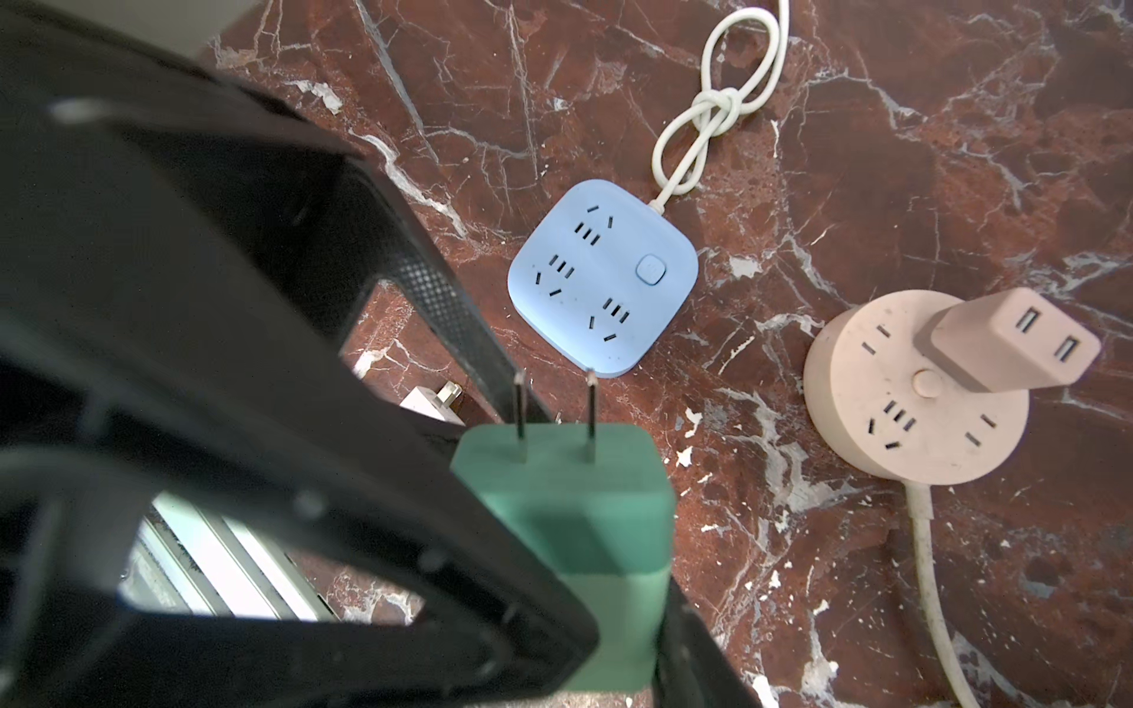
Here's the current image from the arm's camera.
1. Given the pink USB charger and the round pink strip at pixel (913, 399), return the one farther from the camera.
The round pink strip.
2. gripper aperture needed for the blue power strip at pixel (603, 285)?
~0.098m.
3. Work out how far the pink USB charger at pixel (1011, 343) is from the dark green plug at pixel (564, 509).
~0.232m.
